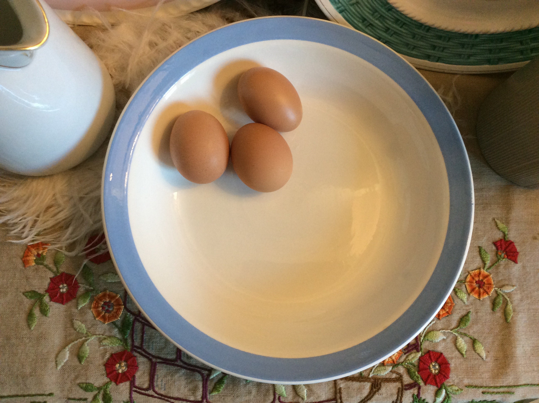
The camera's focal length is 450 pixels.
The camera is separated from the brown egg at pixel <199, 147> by 329 millimetres.
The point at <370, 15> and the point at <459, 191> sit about 162 millimetres from each other.
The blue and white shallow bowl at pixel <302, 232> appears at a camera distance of 360 millimetres.
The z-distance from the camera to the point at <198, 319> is 333 millimetres.
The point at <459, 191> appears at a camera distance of 341 millimetres.
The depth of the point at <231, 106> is 367 millimetres.
